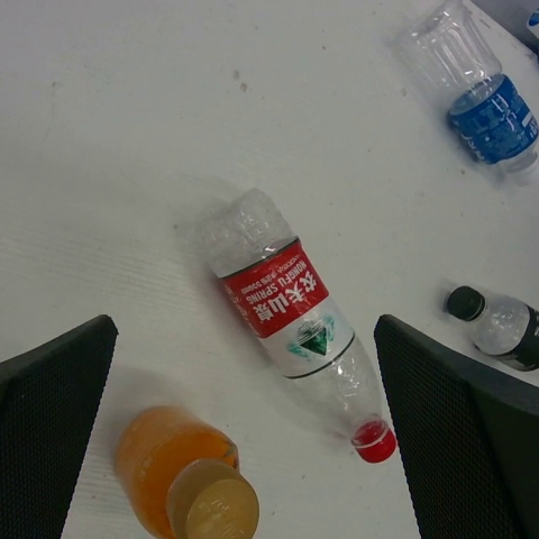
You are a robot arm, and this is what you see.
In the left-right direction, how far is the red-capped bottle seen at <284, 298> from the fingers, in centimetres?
Taken left-right from the claw, the red-capped bottle seen at <284, 298> is located 2 cm to the right.
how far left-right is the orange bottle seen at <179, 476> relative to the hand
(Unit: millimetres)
The left/right displacement of the orange bottle seen at <179, 476> relative to the tool tip is 34 mm to the left.
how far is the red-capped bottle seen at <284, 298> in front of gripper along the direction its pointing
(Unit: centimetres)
Along the tool axis, the red-capped bottle seen at <284, 298> sits beyond the tool tip by 10 cm.
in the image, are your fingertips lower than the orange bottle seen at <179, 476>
No.
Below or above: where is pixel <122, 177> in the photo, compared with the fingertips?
In the photo, pixel <122, 177> is above the fingertips.
